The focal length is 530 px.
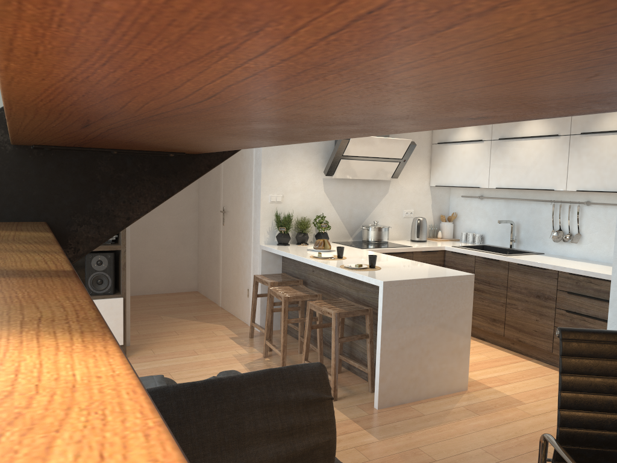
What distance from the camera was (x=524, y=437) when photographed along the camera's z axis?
316 centimetres

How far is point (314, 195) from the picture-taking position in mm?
5371

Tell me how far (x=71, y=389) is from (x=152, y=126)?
12.1 inches

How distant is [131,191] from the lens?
950 millimetres

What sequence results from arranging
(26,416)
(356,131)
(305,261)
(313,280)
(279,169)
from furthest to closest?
(279,169) → (313,280) → (305,261) → (356,131) → (26,416)

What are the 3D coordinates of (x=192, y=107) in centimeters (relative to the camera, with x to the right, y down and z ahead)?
(-7, -8, 33)

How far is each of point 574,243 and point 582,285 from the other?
2.66ft

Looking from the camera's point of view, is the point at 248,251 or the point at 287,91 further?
the point at 248,251

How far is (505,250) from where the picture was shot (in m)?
5.37

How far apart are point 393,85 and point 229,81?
0.24ft

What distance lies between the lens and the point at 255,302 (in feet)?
16.1

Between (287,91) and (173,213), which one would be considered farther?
(173,213)

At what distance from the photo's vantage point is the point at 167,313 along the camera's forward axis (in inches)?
227

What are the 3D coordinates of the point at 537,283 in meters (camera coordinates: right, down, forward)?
(1.94, 0.44, 4.52)

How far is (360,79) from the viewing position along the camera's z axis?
0.74 feet

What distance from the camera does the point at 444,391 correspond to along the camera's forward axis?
3758 millimetres

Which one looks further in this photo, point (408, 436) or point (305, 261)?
point (305, 261)

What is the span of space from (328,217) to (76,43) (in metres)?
5.30

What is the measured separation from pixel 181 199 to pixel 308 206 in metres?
2.13

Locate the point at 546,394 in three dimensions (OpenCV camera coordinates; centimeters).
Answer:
(170, 117, 383)

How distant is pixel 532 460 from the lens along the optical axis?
289 cm

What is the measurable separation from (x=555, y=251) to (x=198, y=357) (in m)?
3.40

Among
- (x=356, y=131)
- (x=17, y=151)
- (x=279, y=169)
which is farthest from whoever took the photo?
(x=279, y=169)
